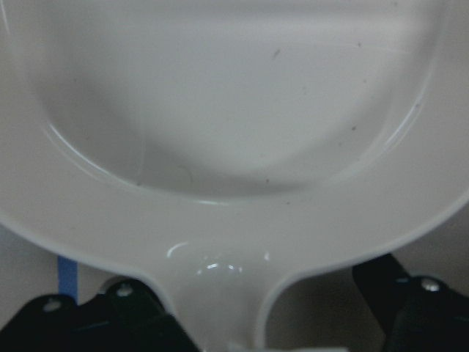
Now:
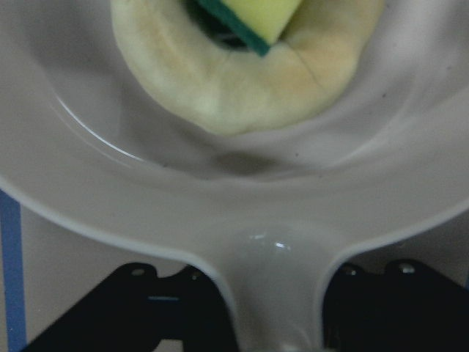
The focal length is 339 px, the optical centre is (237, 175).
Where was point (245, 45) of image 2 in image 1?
moved
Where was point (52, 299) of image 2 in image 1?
hidden
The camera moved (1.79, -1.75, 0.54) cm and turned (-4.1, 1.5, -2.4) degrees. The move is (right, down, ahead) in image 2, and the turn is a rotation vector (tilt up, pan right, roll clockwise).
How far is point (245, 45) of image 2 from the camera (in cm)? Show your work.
In image 1: it moved, so can't triangulate
Estimated depth ≈ 11.7 cm
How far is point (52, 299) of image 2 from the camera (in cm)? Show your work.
In image 1: hidden, so can't triangulate
Estimated depth ≈ 15.7 cm
